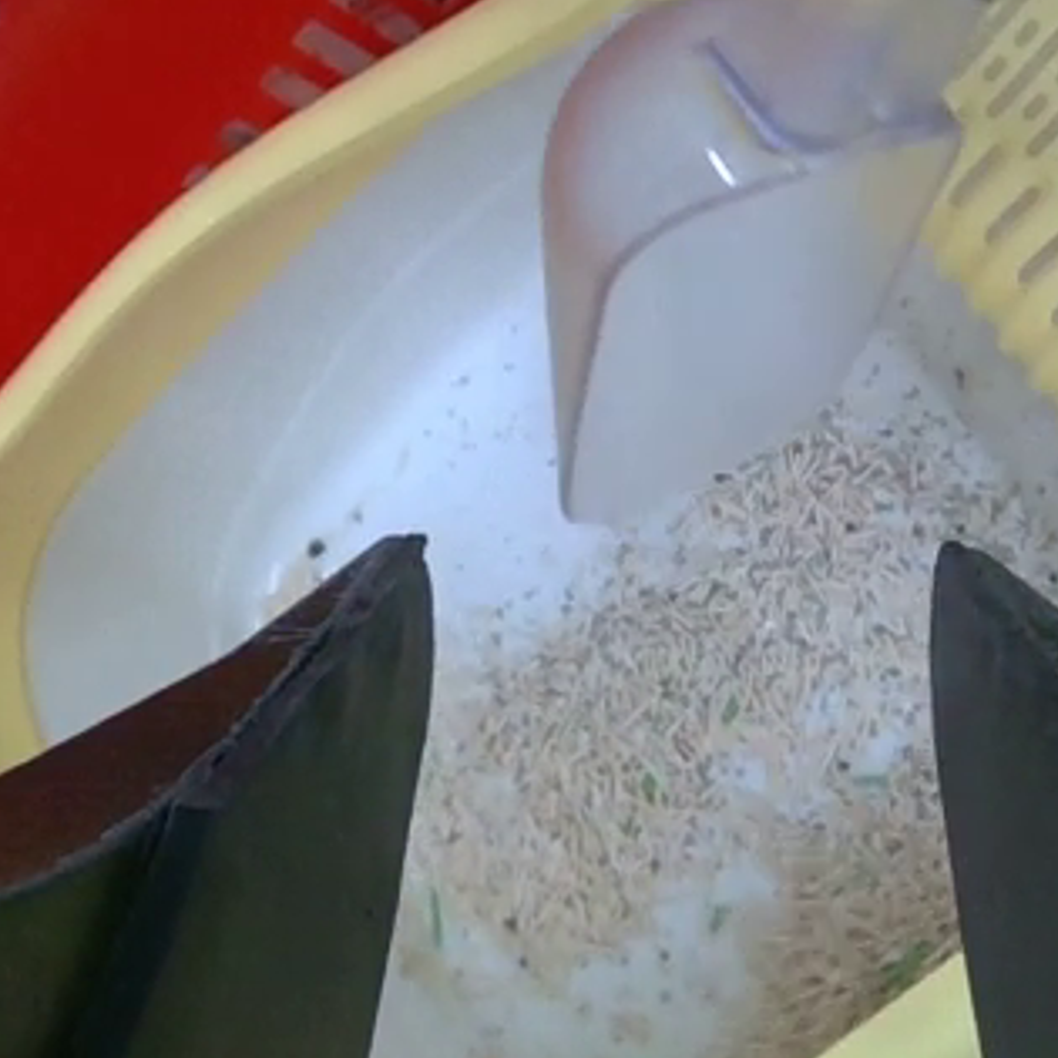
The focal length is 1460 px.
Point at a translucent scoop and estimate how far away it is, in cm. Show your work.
Location: (750, 146)
Edge pixels: (647, 6), (953, 153)
Apparent size = √((953 - 647)² + (153 - 6)²) = 339 px
Physical size ≈ 4.4 cm
Distance from the camera = focal length × physical size / apparent size = 1460 × 4.4 / 339 = 18.9 cm
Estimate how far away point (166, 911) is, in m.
0.07
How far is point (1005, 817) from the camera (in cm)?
11.3
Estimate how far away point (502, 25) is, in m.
0.34
